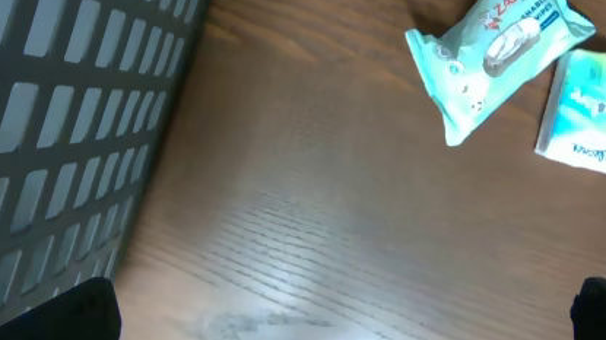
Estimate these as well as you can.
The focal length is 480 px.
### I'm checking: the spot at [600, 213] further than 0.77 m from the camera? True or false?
False.

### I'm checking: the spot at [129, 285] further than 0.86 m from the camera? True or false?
False.

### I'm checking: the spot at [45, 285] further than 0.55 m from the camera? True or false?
False.

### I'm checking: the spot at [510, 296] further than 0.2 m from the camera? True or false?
True.

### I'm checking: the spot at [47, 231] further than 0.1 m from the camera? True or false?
True.

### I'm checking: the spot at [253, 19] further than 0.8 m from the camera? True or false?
False.

